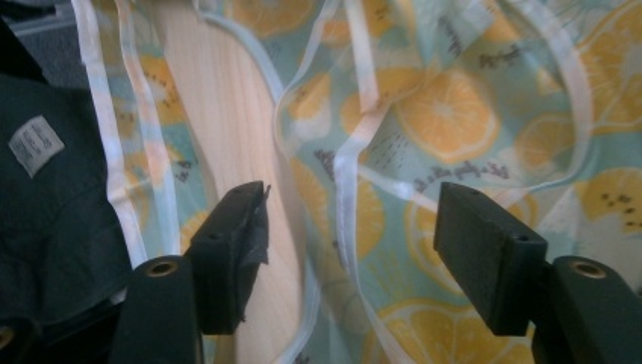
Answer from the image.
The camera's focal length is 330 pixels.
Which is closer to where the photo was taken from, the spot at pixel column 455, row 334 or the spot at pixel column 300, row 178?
The spot at pixel column 455, row 334.

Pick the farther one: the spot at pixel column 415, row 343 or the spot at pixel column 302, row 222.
The spot at pixel column 302, row 222.

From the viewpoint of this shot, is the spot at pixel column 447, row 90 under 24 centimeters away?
Yes.

